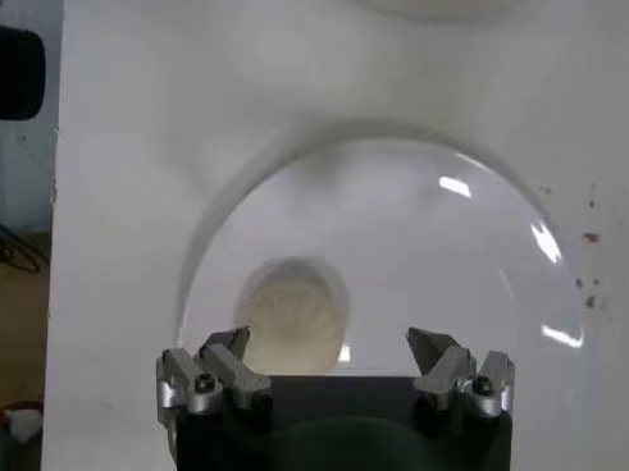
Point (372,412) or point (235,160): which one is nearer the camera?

Point (372,412)

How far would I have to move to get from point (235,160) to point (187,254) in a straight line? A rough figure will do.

8 centimeters

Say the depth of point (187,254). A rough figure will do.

32 centimeters

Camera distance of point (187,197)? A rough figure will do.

33 centimeters

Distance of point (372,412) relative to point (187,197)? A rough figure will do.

24 centimeters

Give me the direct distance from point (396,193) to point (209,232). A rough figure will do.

15 centimeters

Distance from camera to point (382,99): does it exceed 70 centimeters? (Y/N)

N

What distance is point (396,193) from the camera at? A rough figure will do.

33 centimeters

